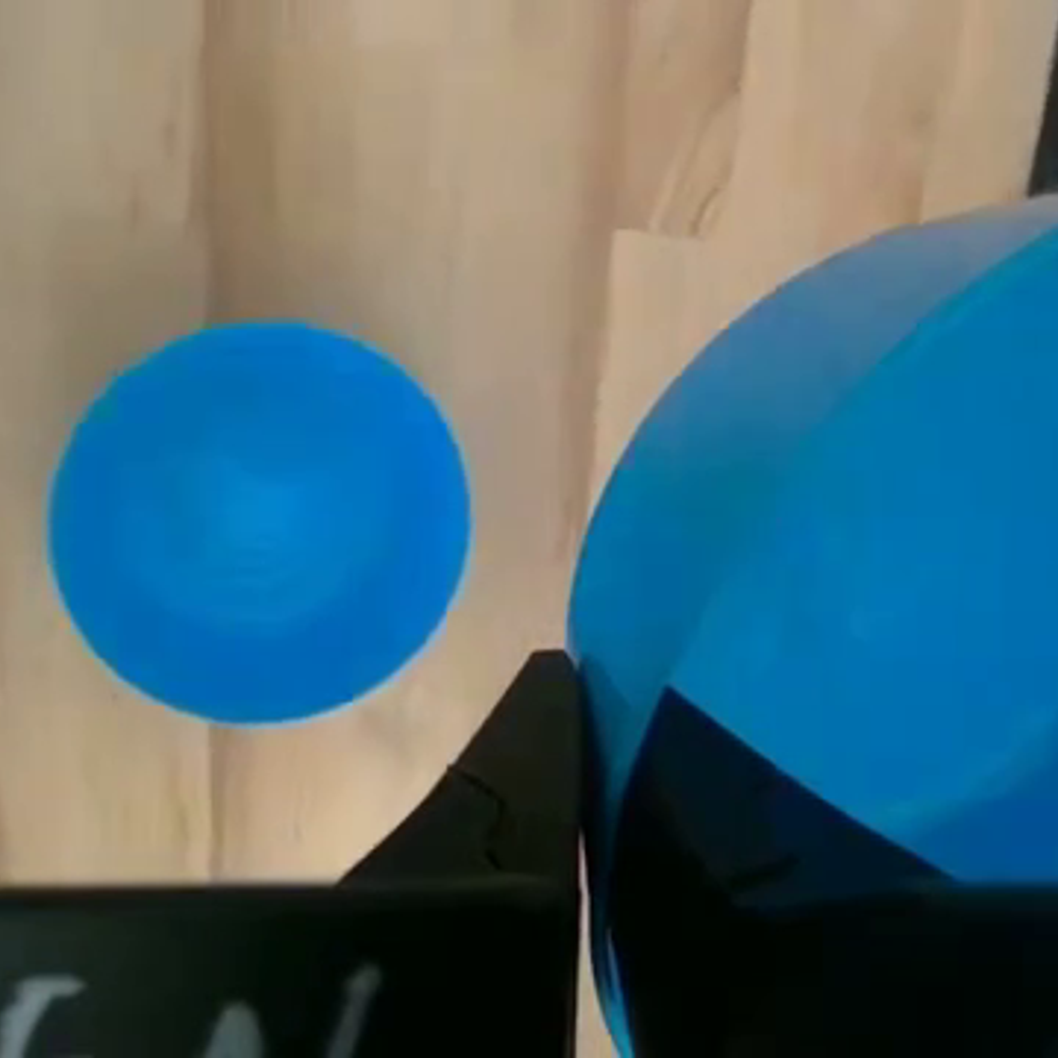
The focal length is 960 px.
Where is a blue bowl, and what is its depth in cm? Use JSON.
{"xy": [263, 480], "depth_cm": 31.1}
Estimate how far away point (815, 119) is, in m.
0.357
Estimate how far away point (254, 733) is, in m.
0.336
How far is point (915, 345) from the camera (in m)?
0.073
